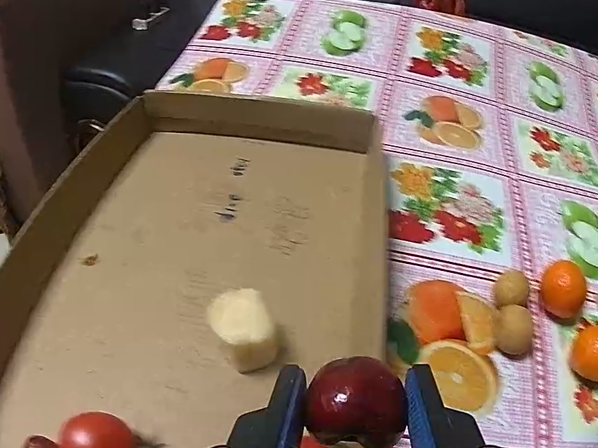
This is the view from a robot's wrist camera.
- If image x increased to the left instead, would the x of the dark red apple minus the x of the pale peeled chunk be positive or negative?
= negative
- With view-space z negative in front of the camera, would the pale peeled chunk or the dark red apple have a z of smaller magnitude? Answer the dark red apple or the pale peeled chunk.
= the dark red apple
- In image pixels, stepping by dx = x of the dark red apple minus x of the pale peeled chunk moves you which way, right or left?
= right
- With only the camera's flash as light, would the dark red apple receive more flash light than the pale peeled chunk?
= yes
